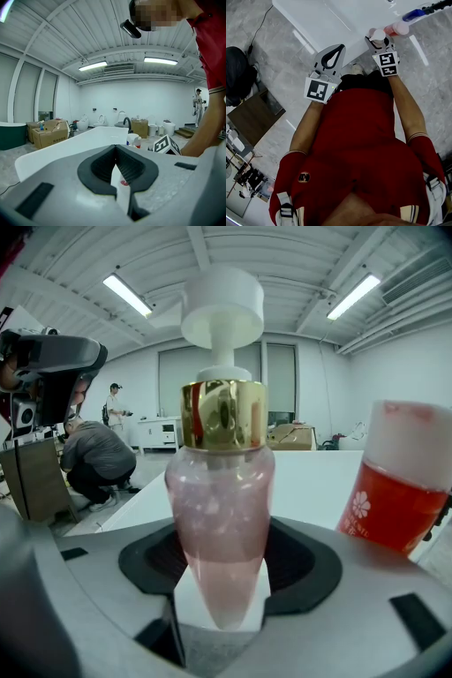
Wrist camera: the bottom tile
Depth reading at pixel <190, 376>?
3.04 meters
which one closer to camera, pixel <108, 429> or pixel <140, 457>?
pixel <108, 429>
distance camera pixel <257, 363>
2.86 meters
How far does pixel <285, 420> lie from the point of view of this shot?
3.21 meters
Can you tell how far pixel <165, 406> is from the camera?
3.28 meters
